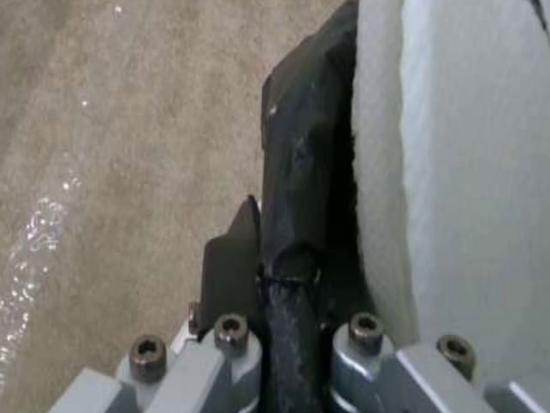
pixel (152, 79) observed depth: 64.3 centimeters
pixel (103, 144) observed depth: 57.4 centimeters
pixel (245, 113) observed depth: 67.0 centimeters
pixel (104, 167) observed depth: 56.0 centimeters
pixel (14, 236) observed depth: 48.7 centimeters
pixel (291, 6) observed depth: 80.2 centimeters
